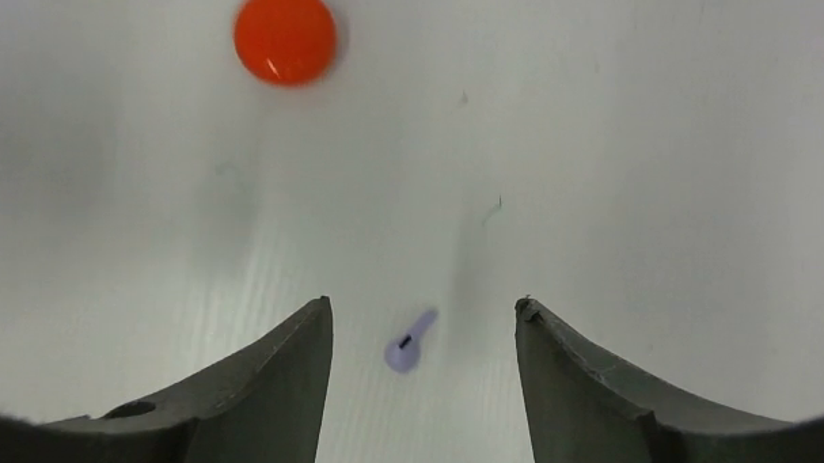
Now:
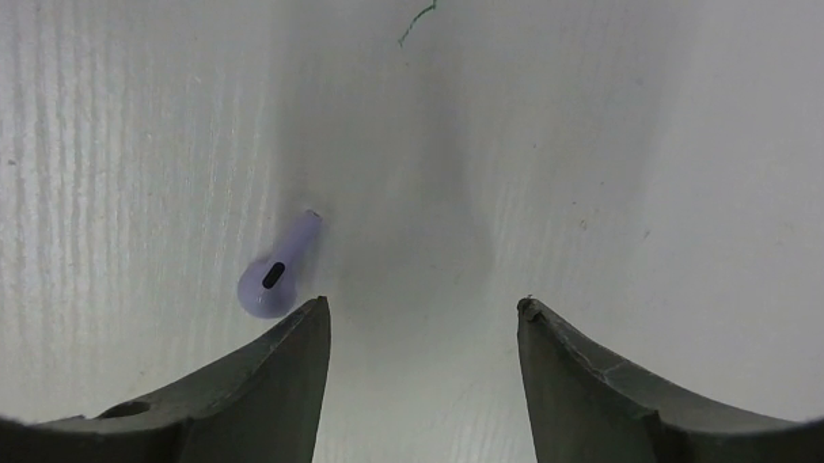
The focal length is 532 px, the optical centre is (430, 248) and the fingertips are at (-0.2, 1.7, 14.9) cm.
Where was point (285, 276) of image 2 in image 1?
[411, 343]
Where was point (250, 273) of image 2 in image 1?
[392, 345]
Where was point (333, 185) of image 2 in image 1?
[445, 295]
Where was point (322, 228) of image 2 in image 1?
[439, 318]
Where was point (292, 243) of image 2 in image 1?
[418, 326]
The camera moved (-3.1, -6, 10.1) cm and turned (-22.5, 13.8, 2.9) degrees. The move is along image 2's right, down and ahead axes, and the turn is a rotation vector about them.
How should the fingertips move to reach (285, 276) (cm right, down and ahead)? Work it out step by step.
Same point in image 1: (411, 343)
Lens distortion: small
Corrected for the turn = (411, 343) rotated by (22.5, -13.8, -2.9) degrees = (276, 134)
Shift in y = 134 - 276 = -142 px
Pixels from centre = 134 - 248 = -114 px
Depth = (focal length * move down - pixels from centre * move ahead) / shift = (532 * (-6) - (-114) * 10.1) / (-142) = (-3192 - (-1151.4)) / (-142) = -2040.6 / (-142) = 14.4 cm
Right of the camera = (x - centre x) * depth / focal length = (285 - 430) * 14.4 / 532 = -3.9 cm
Down from the camera = (y - centre y) * depth / focal length = (276 - 248) * 14.4 / 532 = 0.8 cm
From the fingertips = (right, down, depth) - fingertips = (-3.9, 0.8, 14.4) - (-0.2, 1.7, 14.9) = (-3.7, -0.9, -0.5) cm
Between the fingers? maybe
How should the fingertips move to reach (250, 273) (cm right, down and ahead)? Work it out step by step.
Same point in image 1: (392, 345)
Lens distortion: small
Corrected for the turn = (392, 345) rotated by (22.5, -13.8, -2.9) degrees = (256, 137)
Shift in y = 137 - 273 = -136 px
Pixels from centre = 137 - 248 = -111 px
Depth = (focal length * move down - pixels from centre * move ahead) / shift = (532 * (-6) - (-111) * 10.1) / (-136) = (-3192 - (-1121.1)) / (-136) = -2070.9 / (-136) = 15.2 cm
Right of the camera = (x - centre x) * depth / focal length = (250 - 430) * 15.2 / 532 = -5.1 cm
Down from the camera = (y - centre y) * depth / focal length = (273 - 248) * 15.2 / 532 = 0.7 cm
From the fingertips = (right, down, depth) - fingertips = (-5.1, 0.7, 15.2) - (-0.2, 1.7, 14.9) = (-4.9, -1.0, 0.3) cm
Between the fingers? maybe
